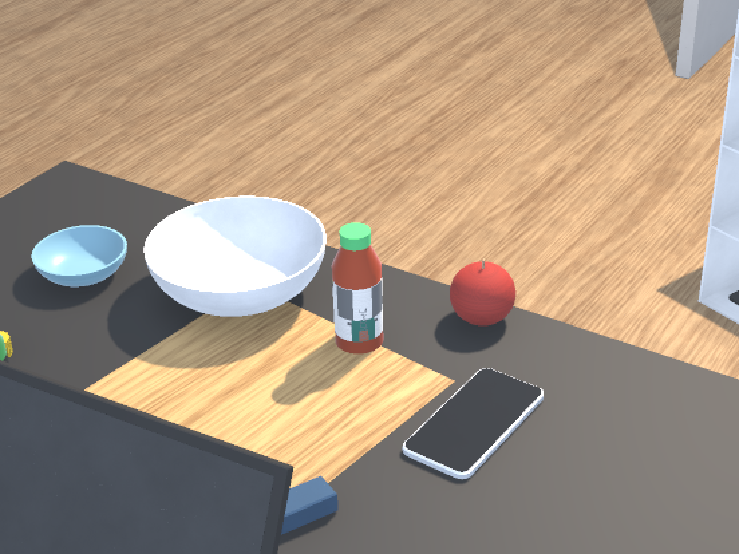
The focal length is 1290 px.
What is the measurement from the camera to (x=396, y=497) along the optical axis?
1.112 m

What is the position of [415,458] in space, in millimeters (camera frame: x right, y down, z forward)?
(41, 161, 1148)

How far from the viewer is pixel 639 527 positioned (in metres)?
1.075

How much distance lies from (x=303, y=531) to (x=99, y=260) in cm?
49.3

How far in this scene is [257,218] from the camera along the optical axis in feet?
4.703

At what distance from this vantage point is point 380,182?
2978mm

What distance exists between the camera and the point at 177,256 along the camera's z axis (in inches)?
55.10

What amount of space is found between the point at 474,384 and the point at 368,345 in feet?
0.392

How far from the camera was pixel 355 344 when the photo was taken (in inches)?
50.34

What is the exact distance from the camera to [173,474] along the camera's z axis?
0.910 metres

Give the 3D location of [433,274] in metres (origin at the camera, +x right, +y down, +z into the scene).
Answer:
(0.130, -0.004, 2.649)

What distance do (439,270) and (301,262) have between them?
1287 millimetres

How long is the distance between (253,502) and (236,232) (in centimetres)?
59.4

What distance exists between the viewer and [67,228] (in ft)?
4.738

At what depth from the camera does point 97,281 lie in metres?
1.384

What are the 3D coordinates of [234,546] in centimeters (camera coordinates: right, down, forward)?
(-9.3, 18.7, 89.2)
